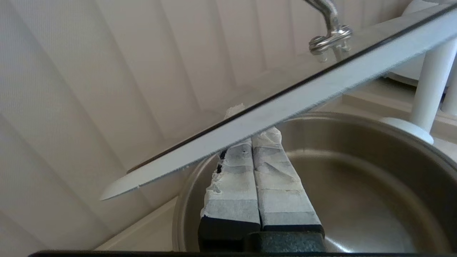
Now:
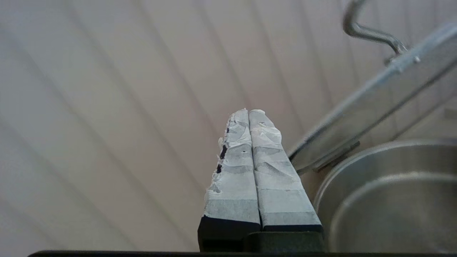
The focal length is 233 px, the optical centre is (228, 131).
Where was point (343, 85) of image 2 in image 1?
[247, 51]
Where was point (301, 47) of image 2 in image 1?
out of view
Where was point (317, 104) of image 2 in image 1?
[215, 67]
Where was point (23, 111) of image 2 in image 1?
out of view
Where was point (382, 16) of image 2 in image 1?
out of view
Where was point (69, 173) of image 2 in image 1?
out of view
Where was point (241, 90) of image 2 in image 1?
[105, 23]
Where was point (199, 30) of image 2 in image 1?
out of view
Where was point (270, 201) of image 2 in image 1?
on the gripper
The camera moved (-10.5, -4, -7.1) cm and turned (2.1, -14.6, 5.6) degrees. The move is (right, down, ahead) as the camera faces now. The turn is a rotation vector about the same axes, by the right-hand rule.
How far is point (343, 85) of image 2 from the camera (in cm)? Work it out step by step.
In image 1: (247, 51)
Lens distortion: small
With the camera's turn undone = (247, 51) rotated by (-2.1, 14.6, -5.6) degrees = (301, 52)
Shift in x = 301 - 343 = -42 px
Pixels from centre = 301 - 228 = 73 px
Depth = (focal length · move right - pixels from centre · move ahead) / shift = (233 · (-10.5) - 73 · (-7.1)) / (-42) = (-2446.5 - (-518.3)) / (-42) = -1928.2 / (-42) = 45.9 cm
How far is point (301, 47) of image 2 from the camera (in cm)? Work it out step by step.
In image 1: out of view, so can't triangulate
Estimated depth ≈ 39.6 cm
